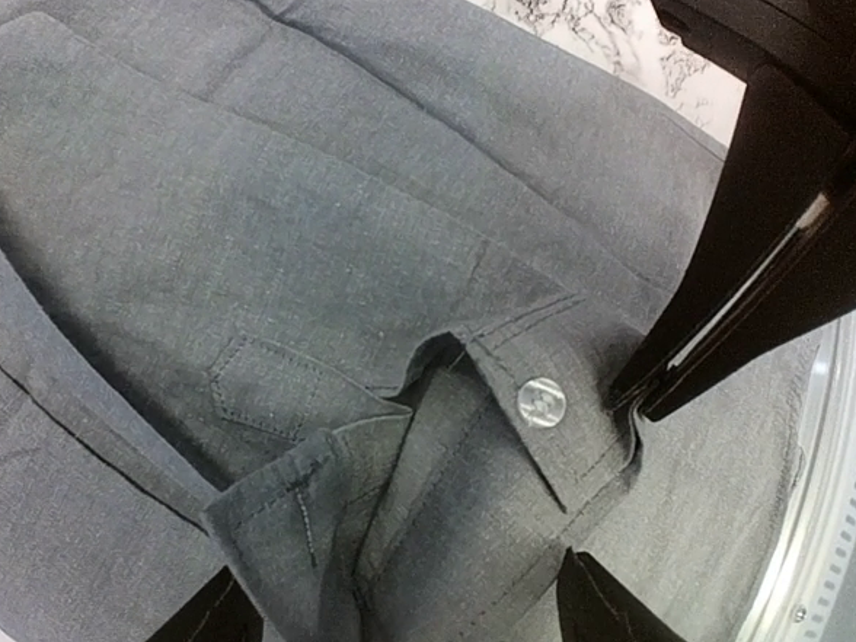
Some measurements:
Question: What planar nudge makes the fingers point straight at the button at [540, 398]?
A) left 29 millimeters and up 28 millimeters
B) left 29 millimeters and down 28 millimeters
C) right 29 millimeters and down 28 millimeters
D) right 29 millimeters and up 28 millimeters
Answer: D

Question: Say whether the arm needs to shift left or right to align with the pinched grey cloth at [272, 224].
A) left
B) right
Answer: A

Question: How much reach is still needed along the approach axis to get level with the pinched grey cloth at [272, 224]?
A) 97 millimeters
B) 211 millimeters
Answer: A

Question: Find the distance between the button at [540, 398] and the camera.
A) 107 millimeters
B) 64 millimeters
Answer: A

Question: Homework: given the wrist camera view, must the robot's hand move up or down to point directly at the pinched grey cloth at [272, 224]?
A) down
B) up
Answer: B

